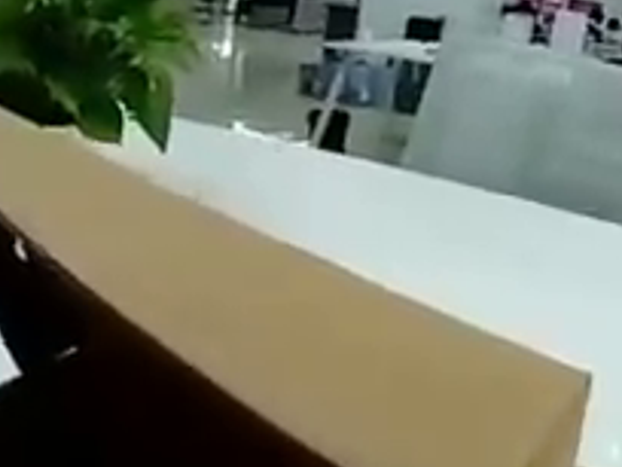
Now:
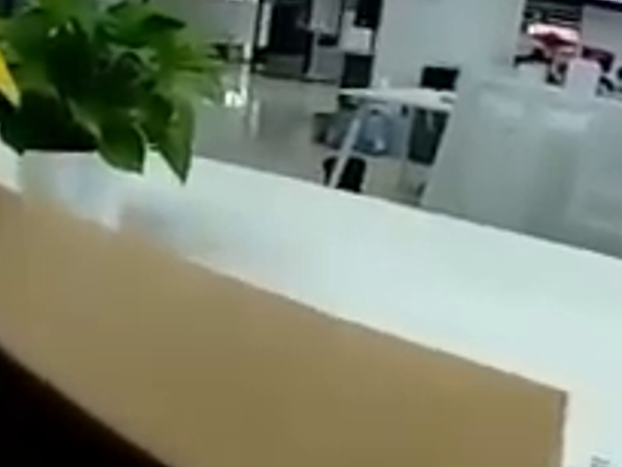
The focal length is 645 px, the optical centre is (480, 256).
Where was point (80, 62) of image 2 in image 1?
[57, 37]
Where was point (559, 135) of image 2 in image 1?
[543, 92]
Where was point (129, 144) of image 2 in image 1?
[106, 117]
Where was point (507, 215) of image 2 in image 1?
[490, 174]
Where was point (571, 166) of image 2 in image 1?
[555, 122]
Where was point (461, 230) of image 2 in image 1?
[446, 190]
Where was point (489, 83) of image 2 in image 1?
[474, 41]
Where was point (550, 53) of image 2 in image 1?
[537, 3]
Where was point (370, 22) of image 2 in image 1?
out of view
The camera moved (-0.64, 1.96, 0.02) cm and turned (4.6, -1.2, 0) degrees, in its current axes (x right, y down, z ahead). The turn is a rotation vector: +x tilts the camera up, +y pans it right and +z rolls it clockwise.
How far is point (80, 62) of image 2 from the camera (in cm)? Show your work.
Match in image 1: (57, 37)
Lens distortion: too large to triangulate
Depth by eye ≈ 58.9 cm
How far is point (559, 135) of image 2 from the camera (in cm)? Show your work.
Match in image 1: (543, 92)
Lens distortion: small
Corrected for the turn = (543, 92) rotated by (-4.6, 1.2, 0) degrees = (555, 146)
Parallax in y = 146 − 135 = 11 px
Pixels from centre = 146 − 256 = -110 px
Depth = (focal length × move down − pixels from centre × move ahead) ÷ parallax = (645 × 1.96 − (-110) × 0.02) ÷ 11 = (1264.2 − (-2.2)) ÷ 11 = 1266.4 ÷ 11 = 115.1 cm
